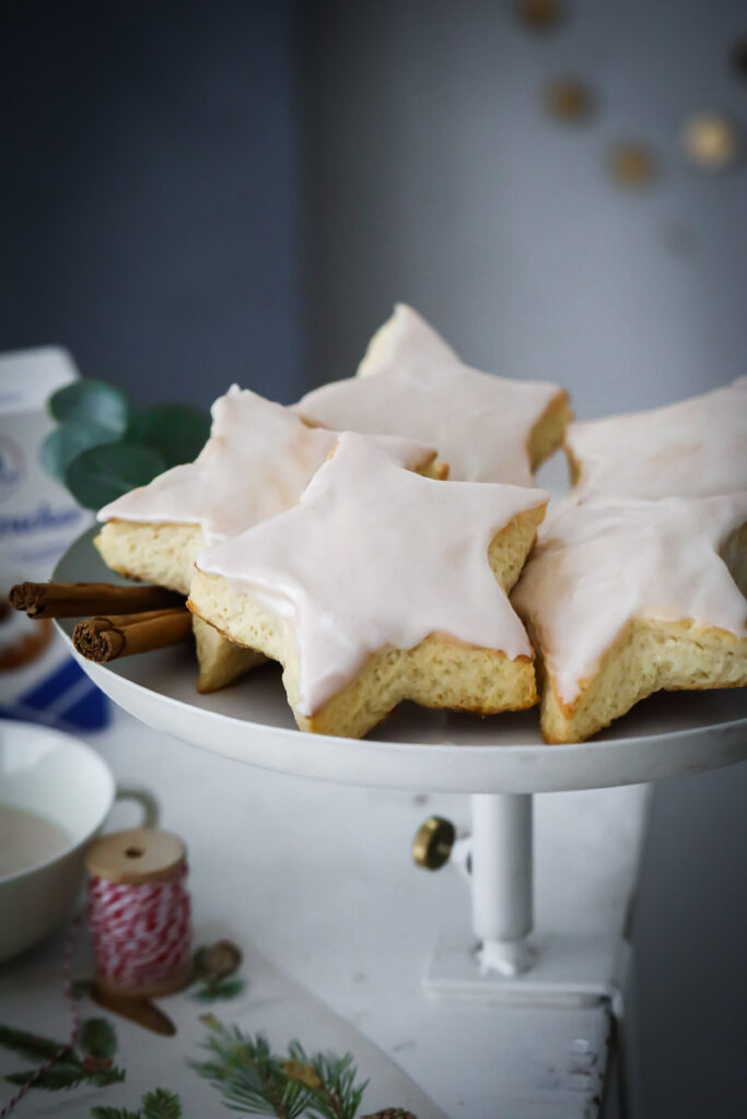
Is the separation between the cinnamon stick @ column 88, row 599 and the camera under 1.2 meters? Yep.
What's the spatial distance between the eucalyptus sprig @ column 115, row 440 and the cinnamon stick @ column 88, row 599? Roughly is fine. 0.14 meters.
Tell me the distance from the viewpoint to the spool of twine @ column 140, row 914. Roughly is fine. 0.57 meters.
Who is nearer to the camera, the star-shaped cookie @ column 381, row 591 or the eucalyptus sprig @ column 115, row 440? The star-shaped cookie.
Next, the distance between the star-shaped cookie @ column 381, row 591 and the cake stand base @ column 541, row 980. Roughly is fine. 0.17 meters.
